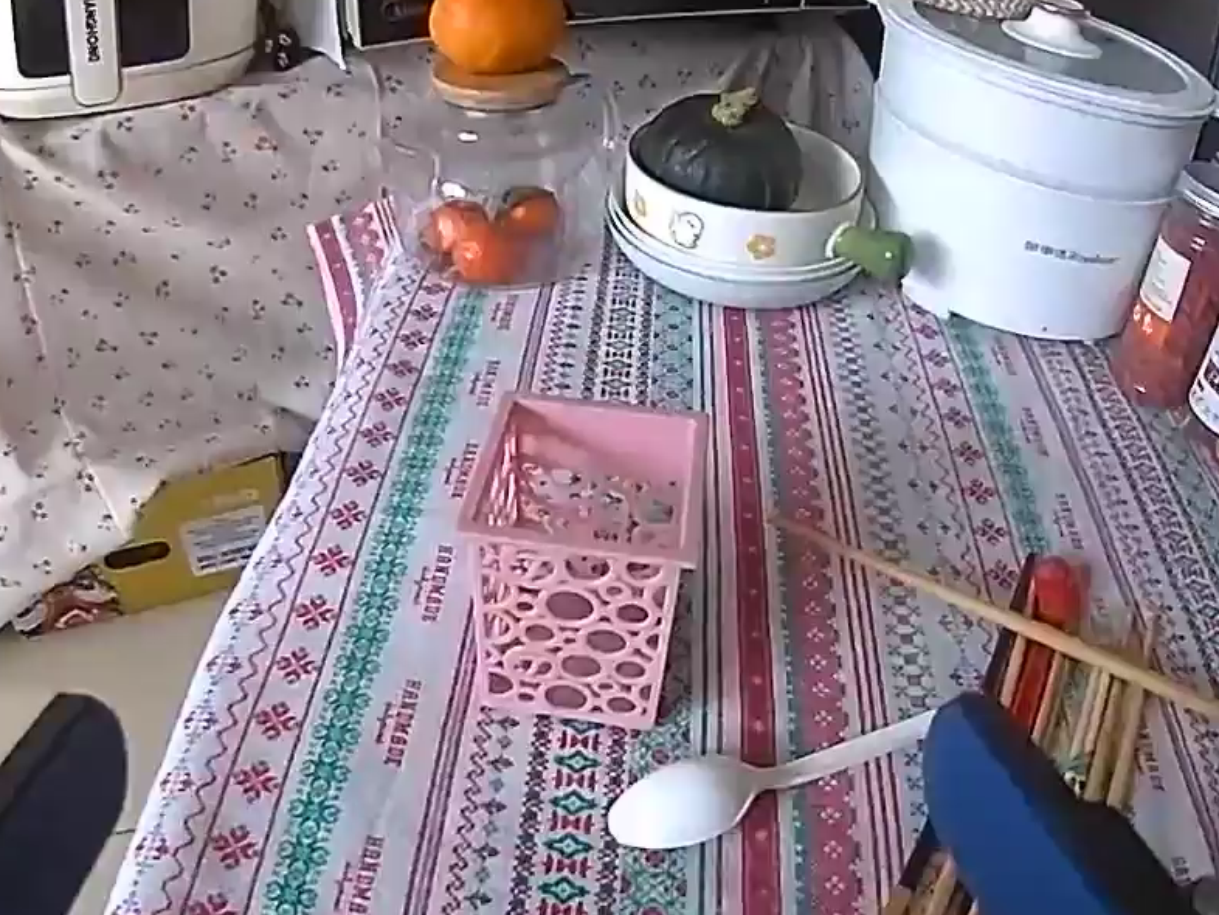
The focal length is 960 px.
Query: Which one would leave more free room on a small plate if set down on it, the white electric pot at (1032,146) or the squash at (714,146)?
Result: The squash
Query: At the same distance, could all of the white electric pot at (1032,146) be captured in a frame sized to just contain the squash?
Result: No
